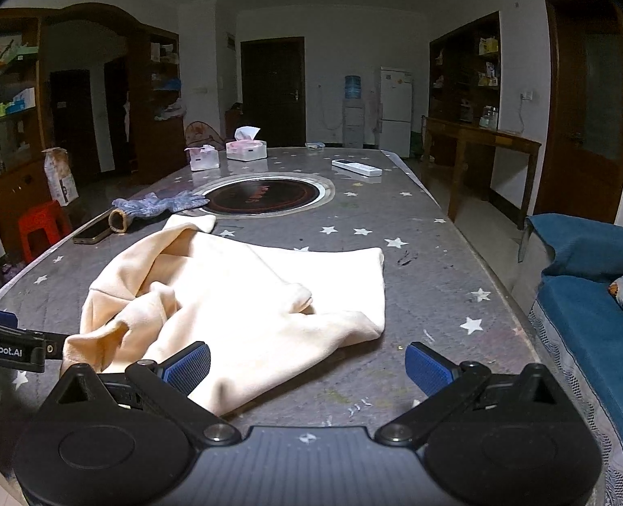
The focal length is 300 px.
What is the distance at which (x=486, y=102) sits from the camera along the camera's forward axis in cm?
264.6

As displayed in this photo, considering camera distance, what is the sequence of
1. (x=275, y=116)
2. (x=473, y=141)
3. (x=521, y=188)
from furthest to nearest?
1. (x=275, y=116)
2. (x=521, y=188)
3. (x=473, y=141)

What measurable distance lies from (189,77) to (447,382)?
4.736 meters

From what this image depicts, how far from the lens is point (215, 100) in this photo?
12.430ft

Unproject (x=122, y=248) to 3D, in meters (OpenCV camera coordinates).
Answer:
(-0.283, -0.010, 0.388)

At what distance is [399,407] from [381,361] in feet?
0.141

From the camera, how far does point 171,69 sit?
3.377 metres

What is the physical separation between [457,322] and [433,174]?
151.63 inches

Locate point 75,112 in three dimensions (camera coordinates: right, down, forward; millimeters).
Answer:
(-3578, -2229, 3175)

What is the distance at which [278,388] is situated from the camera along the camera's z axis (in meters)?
0.192

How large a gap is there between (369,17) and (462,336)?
528.2 centimetres

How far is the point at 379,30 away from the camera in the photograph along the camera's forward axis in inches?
149.38

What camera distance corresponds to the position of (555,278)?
2.683 feet

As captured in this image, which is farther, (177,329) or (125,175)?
(125,175)

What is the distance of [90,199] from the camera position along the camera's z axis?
310.5cm

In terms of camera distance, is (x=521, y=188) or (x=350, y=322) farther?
(x=521, y=188)

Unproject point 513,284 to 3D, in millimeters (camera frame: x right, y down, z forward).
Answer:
(1174, 162, 1462)

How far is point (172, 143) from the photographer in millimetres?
3725

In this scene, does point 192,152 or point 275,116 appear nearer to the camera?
point 192,152

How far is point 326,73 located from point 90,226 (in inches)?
189.36

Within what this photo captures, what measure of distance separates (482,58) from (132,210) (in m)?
3.808

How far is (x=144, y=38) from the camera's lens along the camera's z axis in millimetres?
2617

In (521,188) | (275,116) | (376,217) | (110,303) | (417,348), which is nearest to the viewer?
(417,348)
